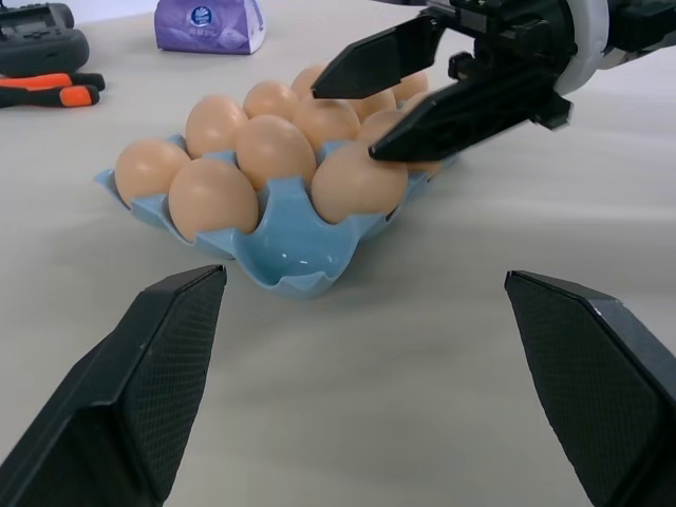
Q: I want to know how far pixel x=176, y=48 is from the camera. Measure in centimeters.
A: approximately 49.2 centimeters
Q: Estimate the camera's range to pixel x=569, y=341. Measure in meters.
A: approximately 0.076 meters
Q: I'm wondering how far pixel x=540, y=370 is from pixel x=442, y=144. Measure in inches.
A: approximately 5.0 inches
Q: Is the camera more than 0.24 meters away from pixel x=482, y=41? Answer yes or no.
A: no
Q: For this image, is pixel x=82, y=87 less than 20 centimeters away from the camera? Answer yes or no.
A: no
